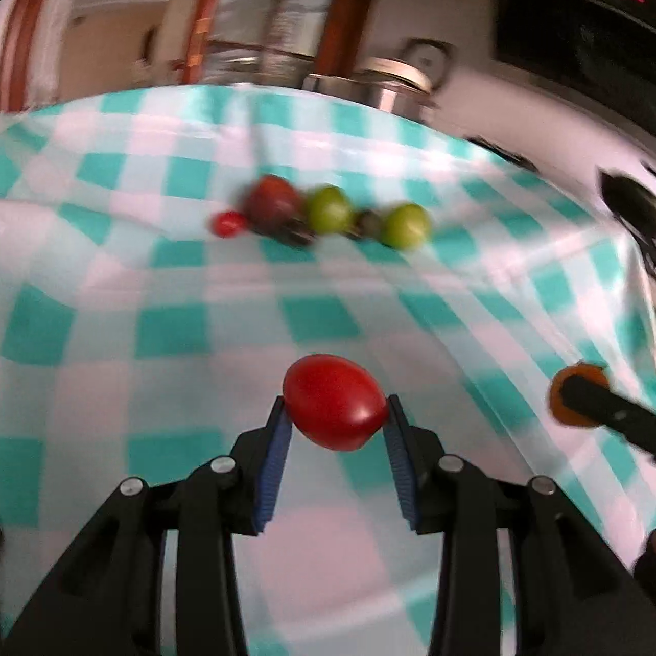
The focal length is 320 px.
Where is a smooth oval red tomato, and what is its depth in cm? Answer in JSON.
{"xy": [335, 403], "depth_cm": 10.7}
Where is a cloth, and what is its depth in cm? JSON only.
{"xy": [106, 341], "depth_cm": 18.4}
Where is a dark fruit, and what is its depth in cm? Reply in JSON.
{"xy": [273, 203], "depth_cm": 30.7}
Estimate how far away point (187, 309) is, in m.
0.230
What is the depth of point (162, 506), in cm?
6.5
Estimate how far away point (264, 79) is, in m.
1.138
